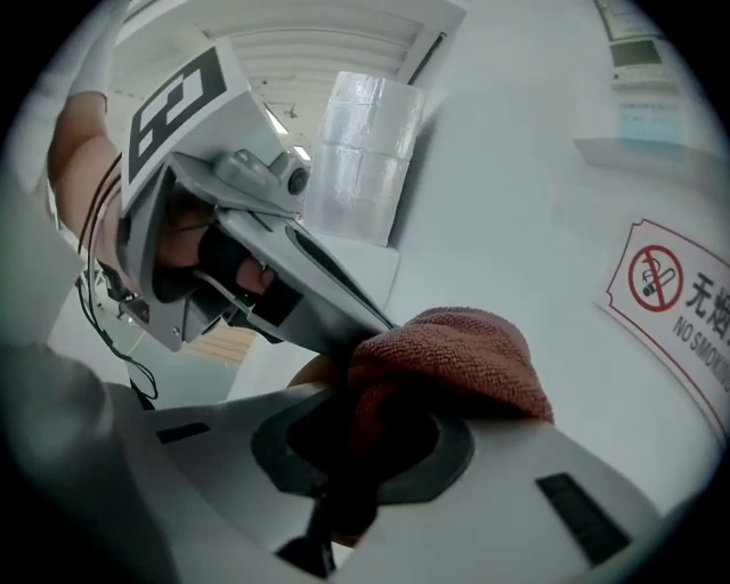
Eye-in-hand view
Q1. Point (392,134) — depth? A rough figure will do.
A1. Approx. 51 cm

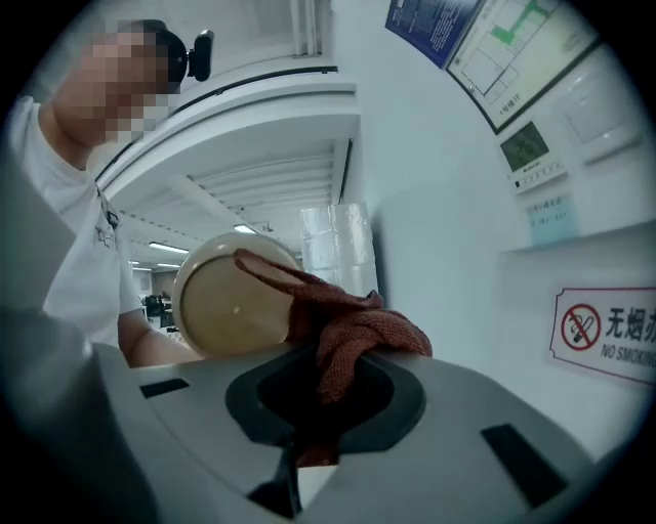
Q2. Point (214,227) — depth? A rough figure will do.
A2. Approx. 309 cm

